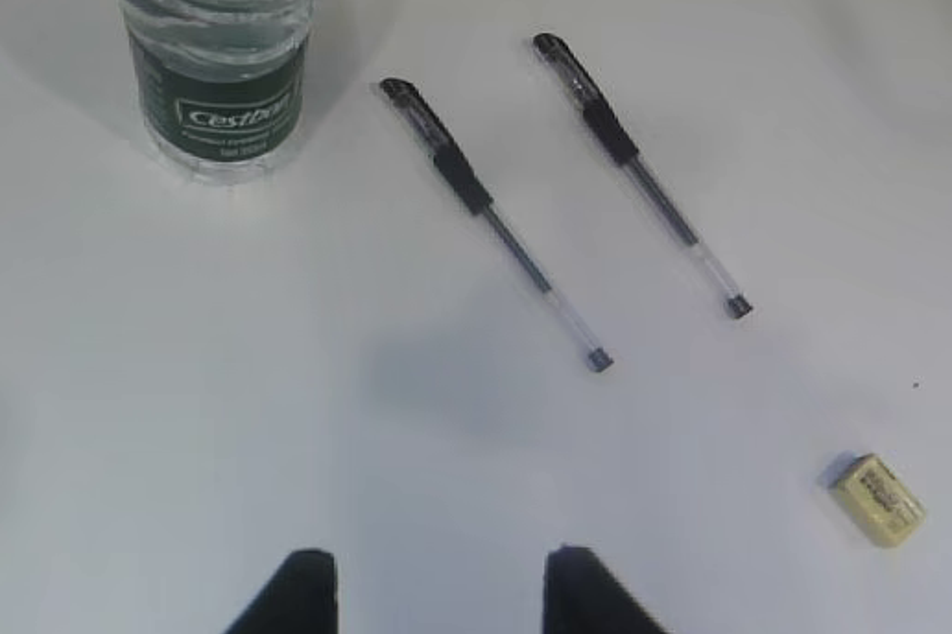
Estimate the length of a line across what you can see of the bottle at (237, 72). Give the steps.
Actual size ≈ 5.3 cm
Edges: (137, 72), (301, 72)
Size in the image = 301 − 137 = 164 px
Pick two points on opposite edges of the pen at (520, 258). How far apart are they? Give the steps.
Actual size ≈ 15.0 cm
Edges: (390, 78), (601, 371)
Size in the image = √((601 − 390)² + (371 − 78)²) = 361 px
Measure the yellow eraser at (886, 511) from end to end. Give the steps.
Actual size ≈ 3.5 cm
Edges: (847, 468), (908, 535)
Size in the image = √((908 − 847)² + (535 − 468)²) = 91 px
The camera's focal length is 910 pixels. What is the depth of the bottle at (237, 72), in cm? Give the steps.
Distance from the camera = focal length × actual size / size in the image = 910 × 5.3 / 164 = 29.4 cm
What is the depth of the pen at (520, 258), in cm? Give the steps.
Distance from the camera = focal length × actual size / size in the image = 910 × 15.0 / 361 = 37.8 cm
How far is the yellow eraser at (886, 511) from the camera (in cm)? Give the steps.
Distance from the camera = focal length × actual size / size in the image = 910 × 3.5 / 91 = 35.0 cm
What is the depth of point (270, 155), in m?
0.34
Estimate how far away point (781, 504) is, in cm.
37.0
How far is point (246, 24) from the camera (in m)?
0.27
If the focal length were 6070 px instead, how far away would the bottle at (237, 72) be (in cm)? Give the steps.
Distance from the camera = focal length × actual size / size in the image = 6070 × 5.3 / 164 = 196.2 cm
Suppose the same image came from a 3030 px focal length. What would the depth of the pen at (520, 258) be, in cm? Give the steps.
Distance from the camera = focal length × actual size / size in the image = 3030 × 15.0 / 361 = 125.9 cm
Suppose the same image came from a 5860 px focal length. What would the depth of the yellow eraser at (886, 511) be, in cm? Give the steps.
Distance from the camera = focal length × actual size / size in the image = 5860 × 3.5 / 91 = 225.4 cm
